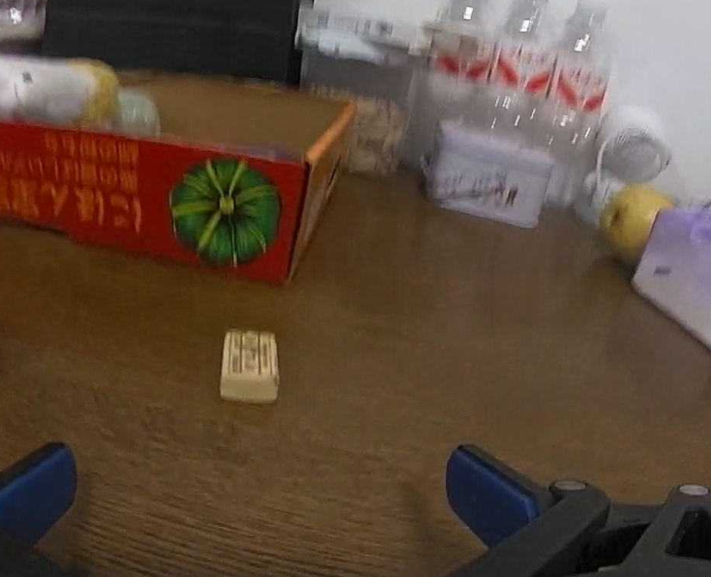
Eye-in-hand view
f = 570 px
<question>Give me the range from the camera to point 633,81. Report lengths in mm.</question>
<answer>~543mm</answer>
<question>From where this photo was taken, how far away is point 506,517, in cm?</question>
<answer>~10.7cm</answer>
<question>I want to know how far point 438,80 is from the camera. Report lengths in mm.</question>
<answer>~506mm</answer>
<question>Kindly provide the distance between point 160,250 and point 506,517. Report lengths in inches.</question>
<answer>~9.5in</answer>
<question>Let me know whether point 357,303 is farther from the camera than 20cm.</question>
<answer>yes</answer>
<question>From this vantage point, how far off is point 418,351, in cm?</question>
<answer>~27.2cm</answer>
